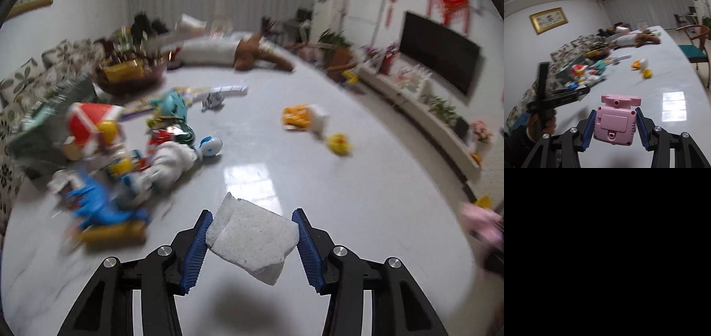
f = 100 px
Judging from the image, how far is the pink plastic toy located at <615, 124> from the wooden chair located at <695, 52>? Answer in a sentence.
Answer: The segment joining the pink plastic toy located at <615, 124> and the wooden chair located at <695, 52> has a length of 123 cm.
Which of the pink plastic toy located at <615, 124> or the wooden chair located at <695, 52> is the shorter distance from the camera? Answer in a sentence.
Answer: Of the two, the pink plastic toy located at <615, 124> and the wooden chair located at <695, 52>, the one nearest the camera is the pink plastic toy.
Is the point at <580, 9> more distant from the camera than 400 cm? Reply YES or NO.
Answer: NO.
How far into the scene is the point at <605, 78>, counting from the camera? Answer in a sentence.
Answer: The camera depth at the point at <605, 78> is 43 cm.
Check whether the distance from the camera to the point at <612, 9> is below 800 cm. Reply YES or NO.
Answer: YES.
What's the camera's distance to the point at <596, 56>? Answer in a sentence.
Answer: From the lens, the point at <596, 56> is about 66 cm away.
